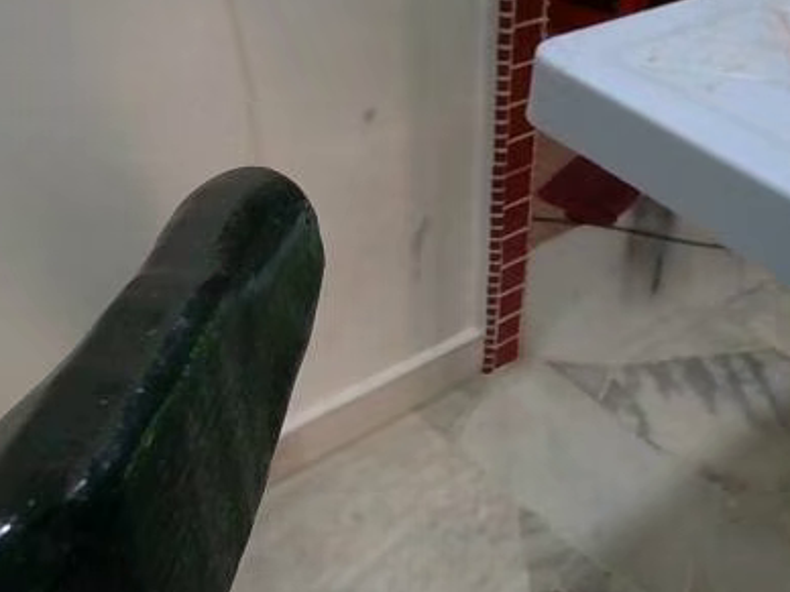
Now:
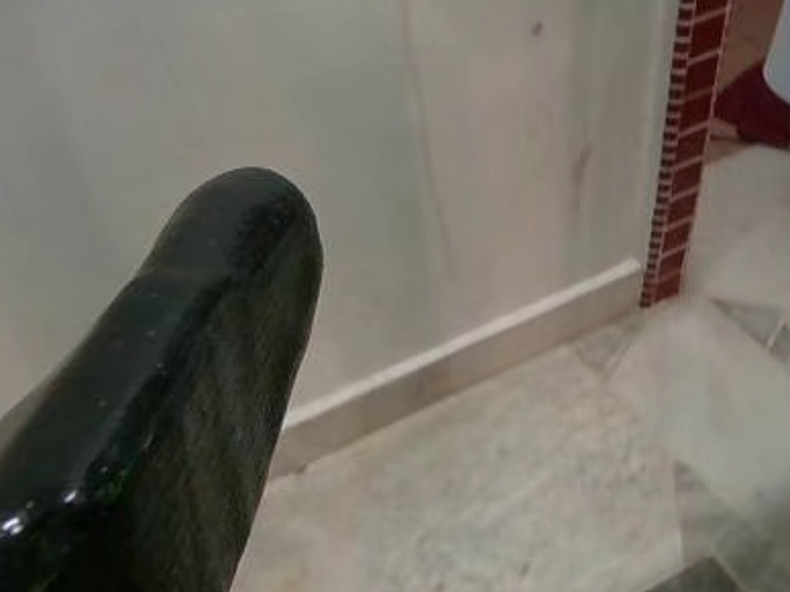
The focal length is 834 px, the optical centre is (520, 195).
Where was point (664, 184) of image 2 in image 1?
[495, 253]
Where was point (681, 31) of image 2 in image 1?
[499, 115]
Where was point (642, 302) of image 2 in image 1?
[484, 367]
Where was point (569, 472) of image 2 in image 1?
[420, 529]
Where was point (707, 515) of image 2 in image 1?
[550, 554]
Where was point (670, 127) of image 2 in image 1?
[496, 200]
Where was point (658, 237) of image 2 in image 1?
[494, 303]
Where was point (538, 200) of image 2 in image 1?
[381, 271]
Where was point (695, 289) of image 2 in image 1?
[532, 353]
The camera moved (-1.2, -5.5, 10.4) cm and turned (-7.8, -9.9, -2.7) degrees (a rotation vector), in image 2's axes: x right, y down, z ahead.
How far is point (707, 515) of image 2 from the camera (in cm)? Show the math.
In image 1: (550, 554)
Lens distortion: small
With the camera's turn undone = (550, 554) rotated by (7.8, 9.9, 2.7) degrees = (678, 436)
Parallax in y = 436 − 515 = -79 px
Pixels from centre = 436 − 195 = 241 px
Depth = (focal length × move down − pixels from centre × move ahead) / parallax = (834 × (-5.5) − 241 × 10.4) / (-79) = (-4587 − 2506.4) / (-79) = -7093.4 / (-79) = 89.8 cm
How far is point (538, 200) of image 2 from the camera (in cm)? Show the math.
In image 1: (381, 271)
Lens distortion: small
With the camera's turn undone = (381, 271) rotated by (7.8, 9.9, 2.7) degrees = (526, 154)
Parallax in y = 154 − 200 = -46 px
Pixels from centre = 154 − 195 = -41 px
Depth = (focal length × move down − pixels from centre × move ahead) / parallax = (834 × (-5.5) − (-41) × 10.4) / (-46) = (-4587 − (-426.4)) / (-46) = -4160.6 / (-46) = 90.4 cm
